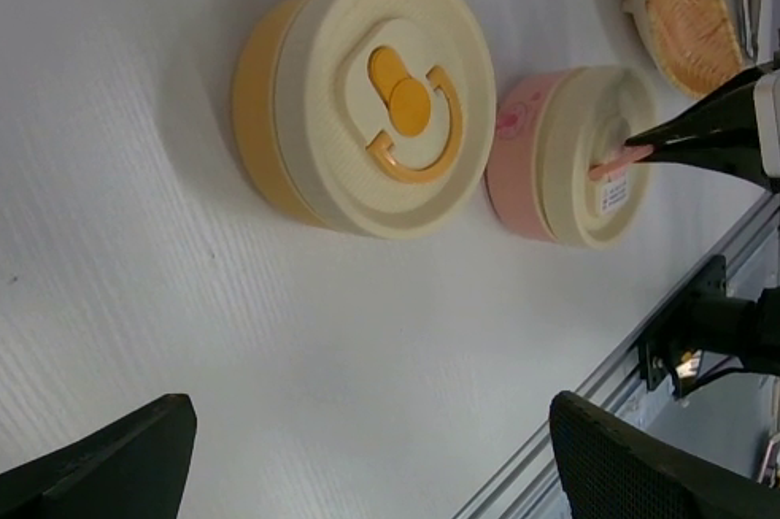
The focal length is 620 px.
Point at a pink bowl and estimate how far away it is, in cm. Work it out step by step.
Pixel: (510, 173)
Edges: (517, 232), (537, 76)
Apparent size = √((537 - 517)² + (232 - 76)²) = 157 px
Physical size ≈ 10.0 cm
Distance from the camera = focal length × physical size / apparent size = 620 × 10.0 / 157 = 39.5 cm
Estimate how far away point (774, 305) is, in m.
0.596
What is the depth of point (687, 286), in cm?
68.1
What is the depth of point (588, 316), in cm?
55.2
